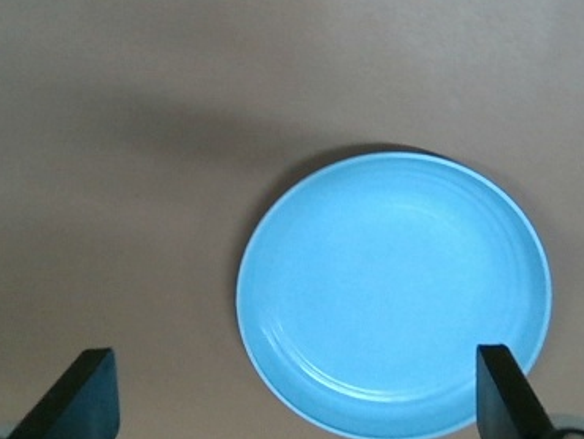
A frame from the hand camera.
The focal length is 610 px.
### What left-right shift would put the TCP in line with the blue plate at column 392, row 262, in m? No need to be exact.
Just about 0.05 meters to the right.

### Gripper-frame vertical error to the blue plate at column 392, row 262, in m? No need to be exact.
Shift 0.05 meters down.

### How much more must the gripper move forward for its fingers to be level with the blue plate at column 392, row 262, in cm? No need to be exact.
Close to 23 centimeters.

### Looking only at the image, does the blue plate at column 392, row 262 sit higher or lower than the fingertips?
The blue plate at column 392, row 262 is higher in the image.

